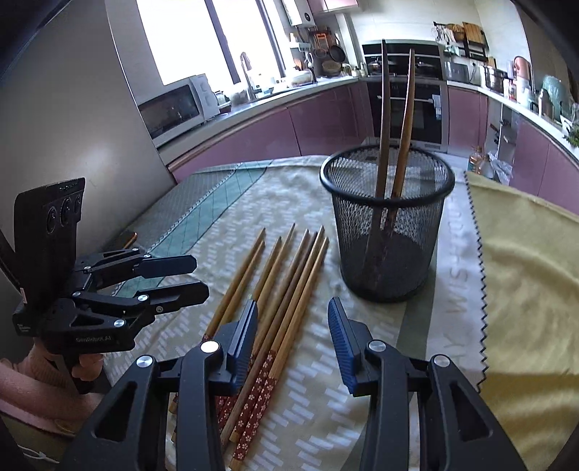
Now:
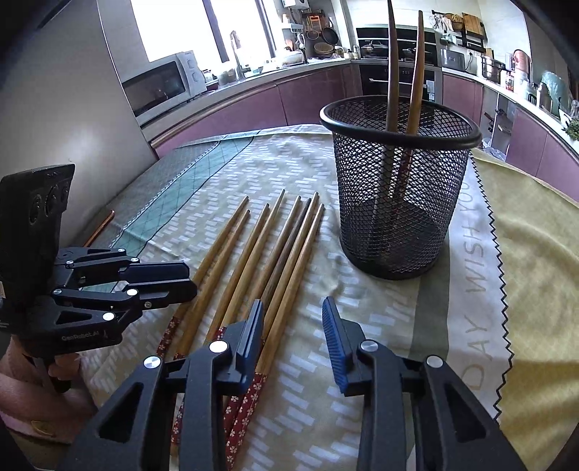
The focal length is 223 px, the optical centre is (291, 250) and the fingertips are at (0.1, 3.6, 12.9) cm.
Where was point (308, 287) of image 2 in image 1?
[313, 310]
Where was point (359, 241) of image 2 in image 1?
[355, 271]
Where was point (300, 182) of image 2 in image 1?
[309, 216]
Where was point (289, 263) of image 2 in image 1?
[298, 289]
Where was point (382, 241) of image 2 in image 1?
[373, 271]
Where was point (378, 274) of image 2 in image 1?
[370, 298]
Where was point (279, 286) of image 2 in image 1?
[289, 309]
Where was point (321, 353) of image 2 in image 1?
[321, 362]
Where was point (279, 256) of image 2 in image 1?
[289, 283]
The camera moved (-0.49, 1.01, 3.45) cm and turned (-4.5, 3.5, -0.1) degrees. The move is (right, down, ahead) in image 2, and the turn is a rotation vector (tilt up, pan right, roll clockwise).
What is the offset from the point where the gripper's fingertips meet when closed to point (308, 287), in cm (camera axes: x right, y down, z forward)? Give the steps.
Match in image 1: (313, 310)
Lens distortion: small
Corrected for the turn = (313, 310) rotated by (4.5, -3.5, 0.1) degrees = (299, 291)
Disparity in x = 299 − 308 = -9 px, too small to triangulate
Estimated depth ≈ 14.8 cm
Right of the camera = (x − centre x) × depth ÷ focal length = (308 − 291) × 14.8 ÷ 223 = 1.1 cm
Down from the camera = (y − centre y) × depth ÷ focal length = (287 − 250) × 14.8 ÷ 223 = 2.5 cm
From the fingertips = (right, down, depth) − fingertips = (1.1, 2.5, 14.8) − (0.1, 3.6, 12.9) = (1.0, -1.1, 1.9) cm
Between the fingers? no
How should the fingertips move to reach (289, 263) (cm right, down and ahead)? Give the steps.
Match in image 1: (298, 289)
Lens distortion: small
Corrected for the turn = (298, 289) rotated by (4.5, -3.5, 0.1) degrees = (284, 271)
Disparity in y = 271 − 263 = 8 px, too small to triangulate
Estimated depth ≈ 16.1 cm
Right of the camera = (x − centre x) × depth ÷ focal length = (289 − 291) × 16.1 ÷ 223 = -0.1 cm
Down from the camera = (y − centre y) × depth ÷ focal length = (263 − 250) × 16.1 ÷ 223 = 0.9 cm
From the fingertips = (right, down, depth) − fingertips = (-0.1, 0.9, 16.1) − (0.1, 3.6, 12.9) = (-0.2, -2.7, 3.2) cm
Between the fingers? no
